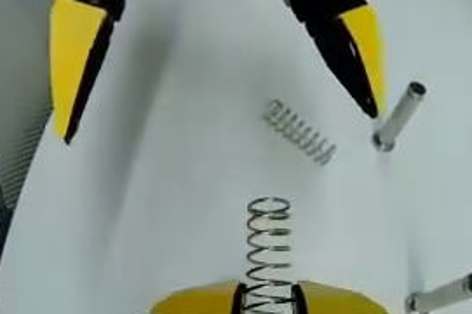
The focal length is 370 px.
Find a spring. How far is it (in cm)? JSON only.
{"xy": [281, 117], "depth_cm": 25.6}
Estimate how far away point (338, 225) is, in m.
0.213
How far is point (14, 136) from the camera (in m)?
0.217
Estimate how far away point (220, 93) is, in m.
0.262
